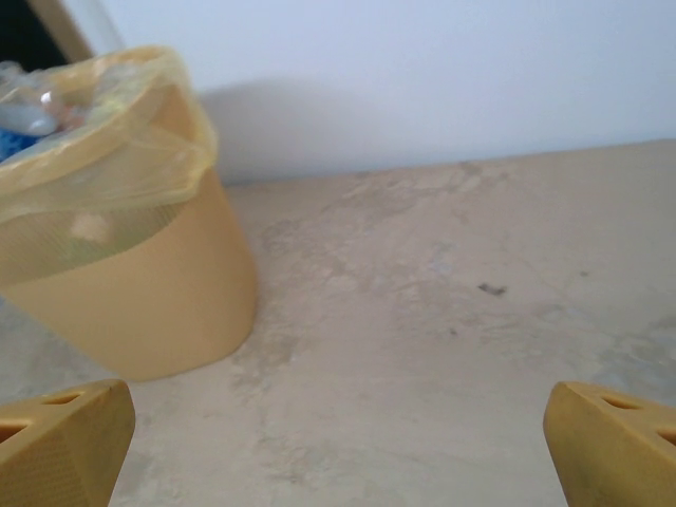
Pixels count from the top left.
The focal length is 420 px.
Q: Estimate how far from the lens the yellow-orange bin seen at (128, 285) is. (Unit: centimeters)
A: Around 39.2 cm.
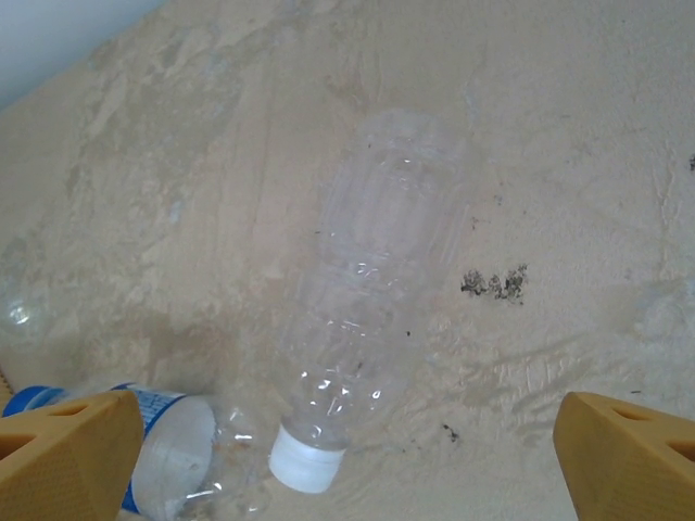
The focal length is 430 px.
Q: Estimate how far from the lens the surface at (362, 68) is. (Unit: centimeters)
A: Around 24.7 cm.
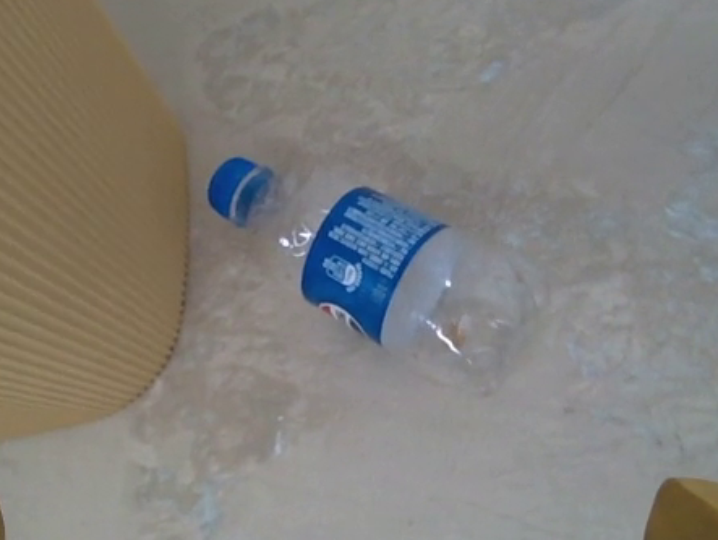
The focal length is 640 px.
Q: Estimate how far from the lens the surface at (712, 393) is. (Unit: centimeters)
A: Around 26.0 cm.
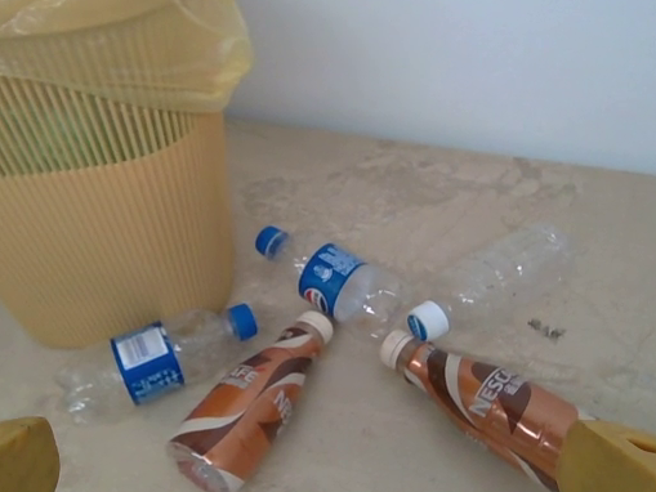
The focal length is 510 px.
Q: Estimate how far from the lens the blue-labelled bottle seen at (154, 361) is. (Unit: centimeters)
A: Around 37.4 cm.
